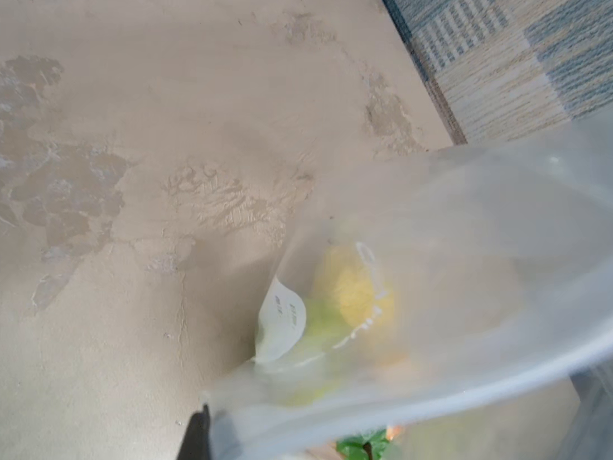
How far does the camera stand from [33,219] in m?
0.210

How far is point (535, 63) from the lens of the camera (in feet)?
1.799

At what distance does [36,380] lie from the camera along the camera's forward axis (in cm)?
19.2

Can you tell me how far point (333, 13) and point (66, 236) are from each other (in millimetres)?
417

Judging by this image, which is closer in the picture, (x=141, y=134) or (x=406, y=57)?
(x=141, y=134)

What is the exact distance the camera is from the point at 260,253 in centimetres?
32.1

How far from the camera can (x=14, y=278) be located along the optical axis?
0.196m

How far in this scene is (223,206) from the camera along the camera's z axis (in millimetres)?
309

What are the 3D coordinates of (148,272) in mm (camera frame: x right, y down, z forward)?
(-114, 28, 253)

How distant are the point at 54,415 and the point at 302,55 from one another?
395 mm

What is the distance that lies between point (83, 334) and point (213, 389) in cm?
9.9

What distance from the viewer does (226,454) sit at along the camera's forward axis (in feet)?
0.260

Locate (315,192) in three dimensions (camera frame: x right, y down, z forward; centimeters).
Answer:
(0.4, -3.5, 38.0)

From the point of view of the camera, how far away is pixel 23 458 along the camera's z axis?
180 mm

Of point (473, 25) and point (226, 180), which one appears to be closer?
point (226, 180)

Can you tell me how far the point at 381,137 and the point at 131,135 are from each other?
0.993 feet

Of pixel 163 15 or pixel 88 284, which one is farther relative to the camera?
pixel 163 15
